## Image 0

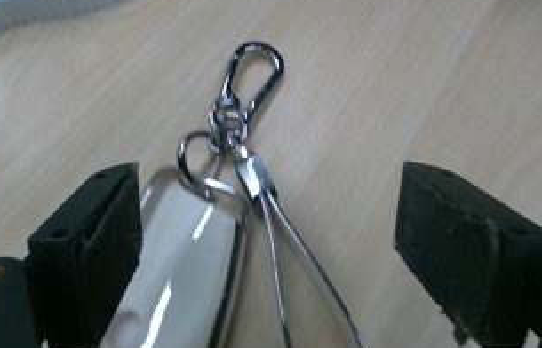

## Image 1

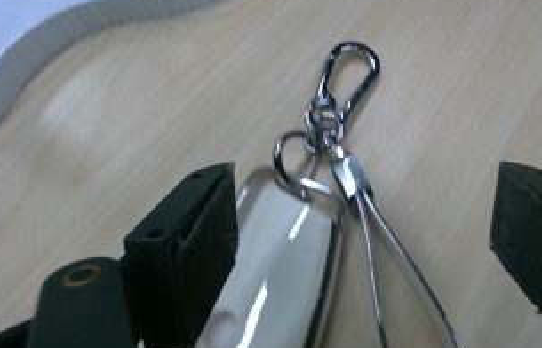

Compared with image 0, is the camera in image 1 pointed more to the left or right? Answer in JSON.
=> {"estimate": "left"}
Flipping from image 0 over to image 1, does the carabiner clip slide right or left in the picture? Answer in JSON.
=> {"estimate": "right"}
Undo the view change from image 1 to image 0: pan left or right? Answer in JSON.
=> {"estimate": "left"}
